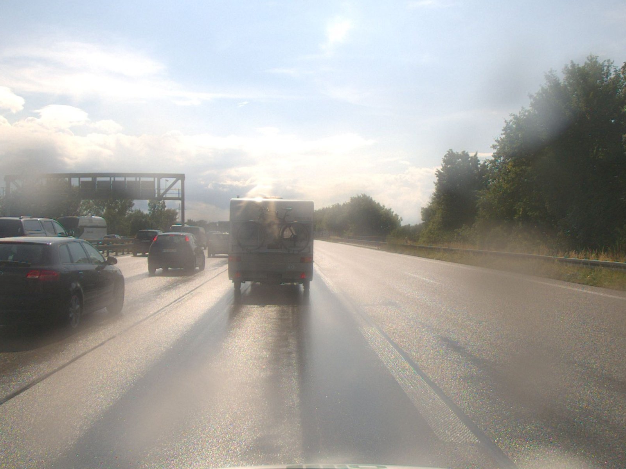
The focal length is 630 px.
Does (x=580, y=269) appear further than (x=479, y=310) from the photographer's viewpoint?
Yes

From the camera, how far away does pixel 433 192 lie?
57907 millimetres

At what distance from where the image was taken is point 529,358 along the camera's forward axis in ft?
26.3

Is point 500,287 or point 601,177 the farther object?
point 601,177

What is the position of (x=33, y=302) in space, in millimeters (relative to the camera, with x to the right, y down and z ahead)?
(-3733, 867, 8379)

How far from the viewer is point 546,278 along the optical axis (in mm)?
23445

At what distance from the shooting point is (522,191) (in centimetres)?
3992

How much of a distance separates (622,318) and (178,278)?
43.9 feet

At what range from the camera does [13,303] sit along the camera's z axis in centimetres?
836

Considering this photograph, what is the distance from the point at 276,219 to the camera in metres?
15.7

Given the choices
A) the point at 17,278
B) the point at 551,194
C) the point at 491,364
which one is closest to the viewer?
the point at 491,364

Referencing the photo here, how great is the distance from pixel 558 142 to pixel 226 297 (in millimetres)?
20980

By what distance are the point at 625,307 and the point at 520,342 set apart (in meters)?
6.27

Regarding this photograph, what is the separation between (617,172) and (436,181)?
1082 inches

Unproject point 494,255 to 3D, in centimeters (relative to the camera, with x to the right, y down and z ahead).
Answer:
(948, 106, 3310)

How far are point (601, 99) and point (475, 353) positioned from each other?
26.1 m

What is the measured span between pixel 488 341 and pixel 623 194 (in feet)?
70.3

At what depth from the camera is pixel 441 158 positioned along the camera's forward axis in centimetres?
5705

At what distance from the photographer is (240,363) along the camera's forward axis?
24.5ft

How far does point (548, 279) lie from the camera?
2266 cm

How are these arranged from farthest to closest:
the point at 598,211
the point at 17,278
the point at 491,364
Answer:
the point at 598,211, the point at 17,278, the point at 491,364

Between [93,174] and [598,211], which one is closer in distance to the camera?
[598,211]

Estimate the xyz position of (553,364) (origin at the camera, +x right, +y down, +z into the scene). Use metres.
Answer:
(2.85, 1.48, 7.56)
